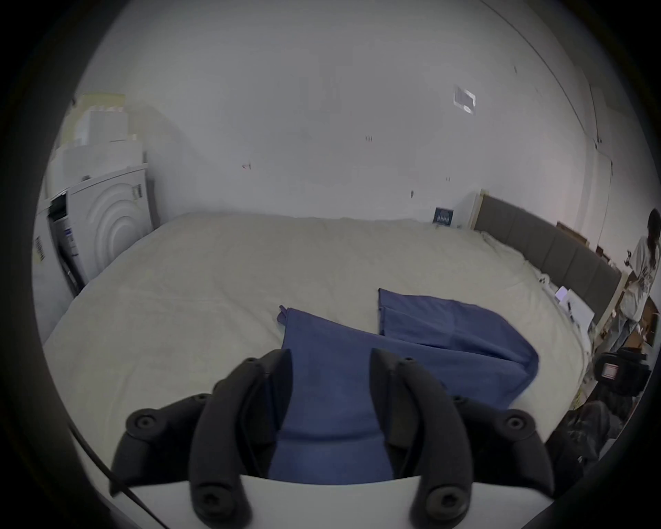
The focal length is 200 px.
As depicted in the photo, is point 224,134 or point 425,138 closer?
point 224,134

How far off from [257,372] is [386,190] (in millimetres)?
1178

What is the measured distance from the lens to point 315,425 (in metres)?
0.20

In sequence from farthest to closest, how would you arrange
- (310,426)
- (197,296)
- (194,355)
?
(197,296) > (194,355) > (310,426)

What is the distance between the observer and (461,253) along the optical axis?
772 millimetres

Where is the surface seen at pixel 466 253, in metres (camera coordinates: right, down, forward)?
(0.635, -0.053, 0.778)

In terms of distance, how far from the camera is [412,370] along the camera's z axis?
8.0 centimetres

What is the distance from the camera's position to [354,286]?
0.49 metres

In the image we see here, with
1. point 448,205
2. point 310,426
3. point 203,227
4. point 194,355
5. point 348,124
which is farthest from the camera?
point 448,205

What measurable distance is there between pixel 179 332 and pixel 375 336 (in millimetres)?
377

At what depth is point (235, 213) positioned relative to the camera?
1002 millimetres

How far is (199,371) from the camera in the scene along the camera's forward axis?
0.780 feet

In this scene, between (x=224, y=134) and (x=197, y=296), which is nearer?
(x=197, y=296)

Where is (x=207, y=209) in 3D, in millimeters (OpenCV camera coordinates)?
(-716, -324, 954)

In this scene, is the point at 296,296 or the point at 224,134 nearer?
the point at 296,296

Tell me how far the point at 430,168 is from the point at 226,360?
1.36 m

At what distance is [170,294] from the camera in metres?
0.36

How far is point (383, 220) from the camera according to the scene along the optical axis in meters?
1.17

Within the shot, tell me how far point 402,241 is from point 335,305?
1.708ft

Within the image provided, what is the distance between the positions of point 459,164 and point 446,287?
107.9 centimetres

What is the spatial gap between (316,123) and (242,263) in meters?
0.82

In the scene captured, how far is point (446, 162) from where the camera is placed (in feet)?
3.40

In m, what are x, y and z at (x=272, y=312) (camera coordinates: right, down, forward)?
(-0.119, 0.096, 0.376)
